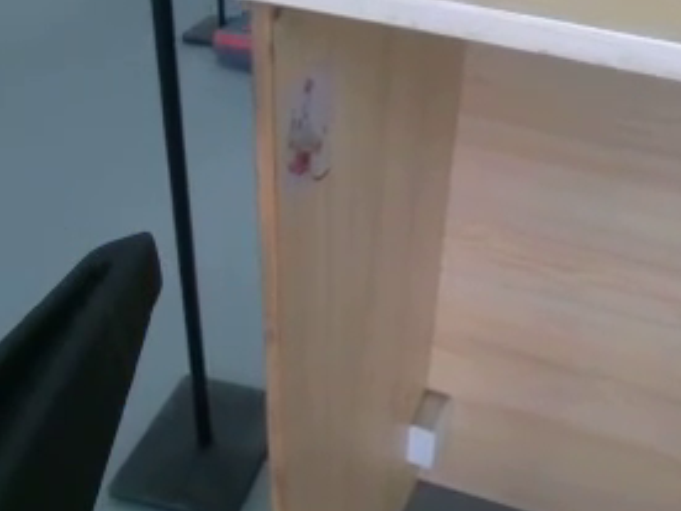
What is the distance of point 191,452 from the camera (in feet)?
4.45

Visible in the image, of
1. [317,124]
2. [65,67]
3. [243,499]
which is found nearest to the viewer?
[317,124]

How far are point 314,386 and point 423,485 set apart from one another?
636 millimetres

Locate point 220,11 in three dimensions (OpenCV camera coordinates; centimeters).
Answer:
(-38.1, -79.3, 270.2)

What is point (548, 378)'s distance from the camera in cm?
111.9

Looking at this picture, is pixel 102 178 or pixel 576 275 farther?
pixel 102 178

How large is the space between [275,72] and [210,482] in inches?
36.98

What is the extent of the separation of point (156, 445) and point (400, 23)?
42.77 inches

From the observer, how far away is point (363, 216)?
738 millimetres

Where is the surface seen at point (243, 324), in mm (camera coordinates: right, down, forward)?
(-199, 149, 1702)

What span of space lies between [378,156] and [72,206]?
140.6 centimetres

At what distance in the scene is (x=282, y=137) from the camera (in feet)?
1.80

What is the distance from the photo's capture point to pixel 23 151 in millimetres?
2160

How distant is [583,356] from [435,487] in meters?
0.36

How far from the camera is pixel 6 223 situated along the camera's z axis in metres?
1.93

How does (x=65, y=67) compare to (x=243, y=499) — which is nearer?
(x=243, y=499)

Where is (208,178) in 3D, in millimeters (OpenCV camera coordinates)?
(-326, -188, 2078)

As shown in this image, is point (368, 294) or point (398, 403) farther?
point (398, 403)

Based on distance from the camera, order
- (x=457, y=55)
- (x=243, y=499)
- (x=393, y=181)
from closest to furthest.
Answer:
(x=393, y=181)
(x=457, y=55)
(x=243, y=499)

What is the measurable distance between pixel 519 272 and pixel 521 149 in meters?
0.18

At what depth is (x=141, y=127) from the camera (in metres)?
2.23

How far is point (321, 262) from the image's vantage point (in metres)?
0.68

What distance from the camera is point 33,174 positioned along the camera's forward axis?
2.08 m
